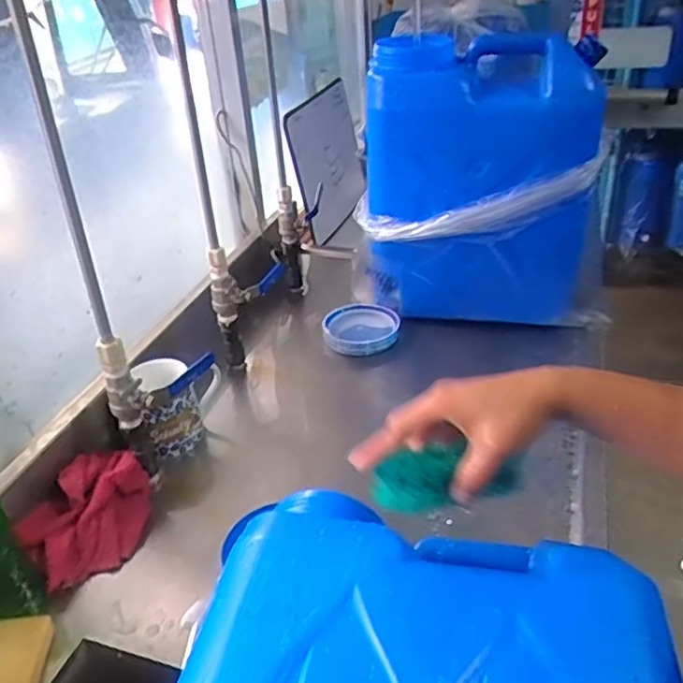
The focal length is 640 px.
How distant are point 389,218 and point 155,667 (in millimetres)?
665

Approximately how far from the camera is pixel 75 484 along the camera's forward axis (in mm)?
710

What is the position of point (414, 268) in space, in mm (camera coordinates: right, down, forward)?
(113, -112, 984)

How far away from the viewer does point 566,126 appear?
86.9 centimetres

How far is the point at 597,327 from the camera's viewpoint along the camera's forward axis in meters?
0.992

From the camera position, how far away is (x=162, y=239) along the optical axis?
103.0cm

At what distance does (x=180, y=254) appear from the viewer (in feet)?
3.489

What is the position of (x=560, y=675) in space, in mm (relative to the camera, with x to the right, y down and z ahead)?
(133, 203, 386)

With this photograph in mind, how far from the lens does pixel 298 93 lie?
4.250 feet

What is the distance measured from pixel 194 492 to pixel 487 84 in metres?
0.683

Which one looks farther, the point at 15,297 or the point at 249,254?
the point at 249,254

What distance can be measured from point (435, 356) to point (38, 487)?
23.09 inches

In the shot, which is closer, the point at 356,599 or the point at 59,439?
the point at 356,599

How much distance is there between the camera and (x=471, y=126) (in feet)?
2.861

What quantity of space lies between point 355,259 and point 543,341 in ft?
1.456

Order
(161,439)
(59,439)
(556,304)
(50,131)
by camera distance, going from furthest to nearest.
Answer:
1. (556,304)
2. (161,439)
3. (59,439)
4. (50,131)

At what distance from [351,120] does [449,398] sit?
50.93 inches

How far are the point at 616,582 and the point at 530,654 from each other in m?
0.092

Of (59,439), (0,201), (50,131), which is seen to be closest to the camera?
(50,131)

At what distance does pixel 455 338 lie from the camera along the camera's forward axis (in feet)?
3.329

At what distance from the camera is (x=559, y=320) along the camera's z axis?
1.018 metres

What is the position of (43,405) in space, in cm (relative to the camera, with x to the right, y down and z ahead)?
(-38.9, 8.4, 83.1)
